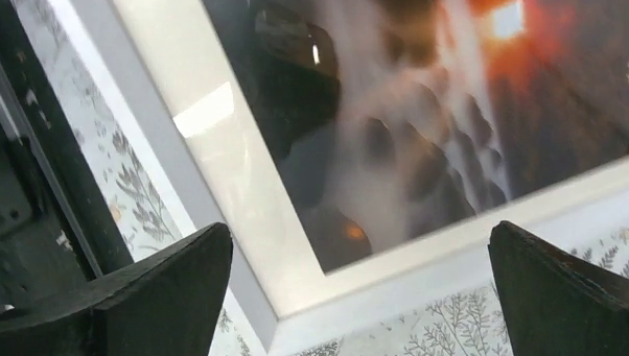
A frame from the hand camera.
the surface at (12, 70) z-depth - 42 centimeters
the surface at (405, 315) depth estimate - 35 centimeters
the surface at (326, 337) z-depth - 36 centimeters
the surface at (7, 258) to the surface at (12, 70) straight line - 16 centimeters
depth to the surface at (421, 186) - 34 centimeters
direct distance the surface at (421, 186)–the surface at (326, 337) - 14 centimeters
